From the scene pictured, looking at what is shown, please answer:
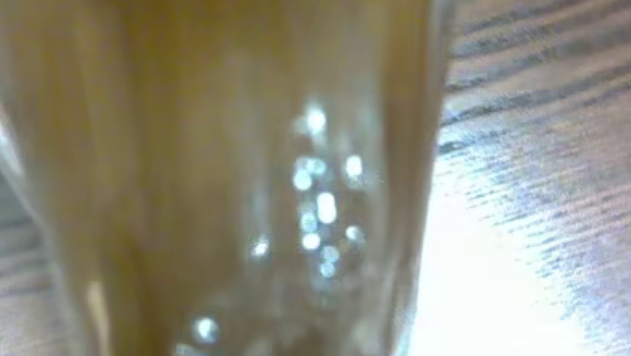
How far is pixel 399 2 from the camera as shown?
8.0cm

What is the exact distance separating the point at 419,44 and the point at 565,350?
98mm

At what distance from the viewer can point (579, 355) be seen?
13.9 cm

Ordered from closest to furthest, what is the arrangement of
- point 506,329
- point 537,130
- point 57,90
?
point 57,90 < point 537,130 < point 506,329

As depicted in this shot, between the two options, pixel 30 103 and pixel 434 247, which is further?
pixel 434 247

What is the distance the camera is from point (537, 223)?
115 millimetres

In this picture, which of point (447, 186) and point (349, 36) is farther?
point (447, 186)

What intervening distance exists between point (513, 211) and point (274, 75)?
65 mm

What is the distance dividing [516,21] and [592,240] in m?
0.058

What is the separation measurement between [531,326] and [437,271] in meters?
0.034

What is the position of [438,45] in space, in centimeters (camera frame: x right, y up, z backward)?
(2.2, 2.4, -8.7)

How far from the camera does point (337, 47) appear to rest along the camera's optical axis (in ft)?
0.259

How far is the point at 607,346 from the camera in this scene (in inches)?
5.47

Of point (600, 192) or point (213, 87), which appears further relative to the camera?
point (600, 192)

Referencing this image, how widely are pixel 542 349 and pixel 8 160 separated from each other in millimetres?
134

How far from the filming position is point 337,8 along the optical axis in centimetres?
7.6

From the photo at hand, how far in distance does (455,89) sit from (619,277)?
0.070m

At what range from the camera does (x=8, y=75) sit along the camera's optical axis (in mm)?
72

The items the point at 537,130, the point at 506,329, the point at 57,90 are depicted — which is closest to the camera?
the point at 57,90

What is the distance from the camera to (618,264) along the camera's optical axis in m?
0.125

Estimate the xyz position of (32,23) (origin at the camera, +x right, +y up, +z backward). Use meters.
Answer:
(-0.043, 0.024, -0.069)

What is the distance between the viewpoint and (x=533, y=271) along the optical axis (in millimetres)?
122

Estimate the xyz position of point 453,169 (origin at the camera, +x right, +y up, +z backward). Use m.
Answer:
(0.029, 0.002, -0.105)
